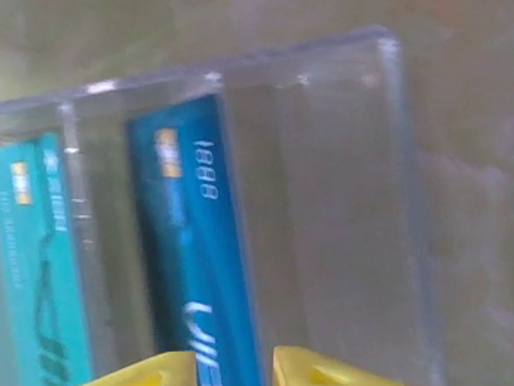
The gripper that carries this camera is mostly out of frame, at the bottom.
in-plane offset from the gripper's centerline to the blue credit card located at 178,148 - Left 1.0 cm, then up 2.7 cm
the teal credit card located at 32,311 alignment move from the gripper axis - Left 5.2 cm, then down 3.0 cm
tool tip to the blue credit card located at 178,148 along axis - 2.8 cm
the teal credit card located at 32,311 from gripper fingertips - 7.8 cm
